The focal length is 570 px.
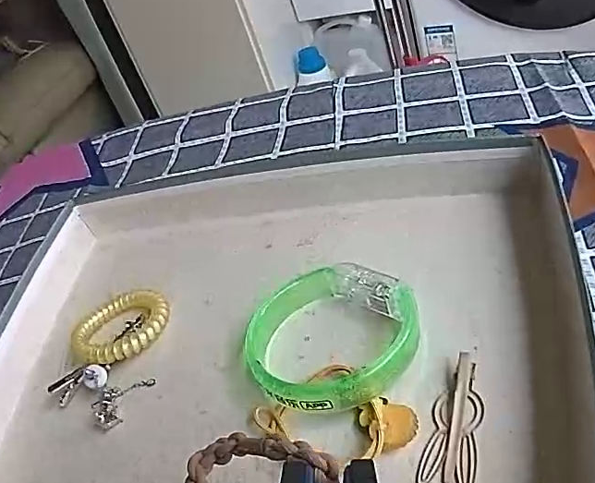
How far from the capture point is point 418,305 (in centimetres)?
25.3

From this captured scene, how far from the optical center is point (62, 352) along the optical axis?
0.30 meters

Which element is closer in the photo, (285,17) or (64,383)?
(64,383)

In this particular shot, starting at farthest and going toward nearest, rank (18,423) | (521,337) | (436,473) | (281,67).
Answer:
(281,67), (18,423), (521,337), (436,473)

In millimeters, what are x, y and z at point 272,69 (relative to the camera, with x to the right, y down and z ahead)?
(-52, -346, 1105)

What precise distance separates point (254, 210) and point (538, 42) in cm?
107.8

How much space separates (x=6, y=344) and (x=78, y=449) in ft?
0.28

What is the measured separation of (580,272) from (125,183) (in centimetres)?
33.5

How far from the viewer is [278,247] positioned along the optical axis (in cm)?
30.8

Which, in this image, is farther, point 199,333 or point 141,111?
point 141,111

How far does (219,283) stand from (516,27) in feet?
3.63

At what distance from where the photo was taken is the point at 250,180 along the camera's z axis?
1.055ft

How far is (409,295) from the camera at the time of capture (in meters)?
0.23

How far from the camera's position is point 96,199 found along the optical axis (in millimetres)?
354

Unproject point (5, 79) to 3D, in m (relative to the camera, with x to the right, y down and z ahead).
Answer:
(-0.578, -0.343, 1.000)

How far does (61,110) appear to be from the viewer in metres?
1.03

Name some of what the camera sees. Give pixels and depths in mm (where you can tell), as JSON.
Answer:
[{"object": "yellow spiral hair tie", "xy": [121, 326]}, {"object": "beige hair clip", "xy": [454, 437], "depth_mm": 198}, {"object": "green translucent bangle", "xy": [333, 344]}, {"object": "yellow cord bracelet", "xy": [384, 428]}]

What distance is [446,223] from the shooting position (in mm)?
286
